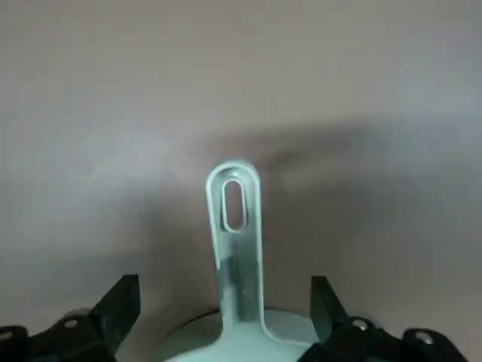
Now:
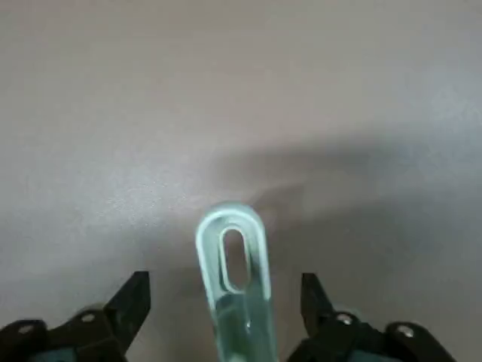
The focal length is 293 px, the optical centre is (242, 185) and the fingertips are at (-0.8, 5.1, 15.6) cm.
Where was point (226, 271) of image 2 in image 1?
[226, 216]
